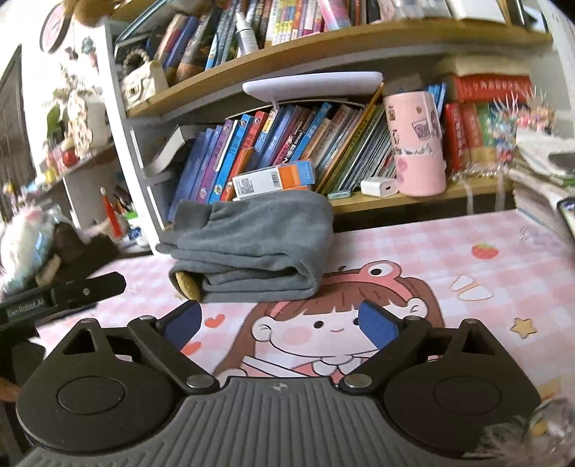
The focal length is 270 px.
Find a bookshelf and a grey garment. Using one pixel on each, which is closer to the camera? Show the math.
Bookshelf: pixel (358, 203), depth ≈ 40.8 cm
Grey garment: pixel (258, 248), depth ≈ 27.4 cm
Comparison: 27.4 < 40.8
Closer: grey garment
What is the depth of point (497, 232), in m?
0.272
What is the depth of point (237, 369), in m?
0.199
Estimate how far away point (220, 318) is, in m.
0.278
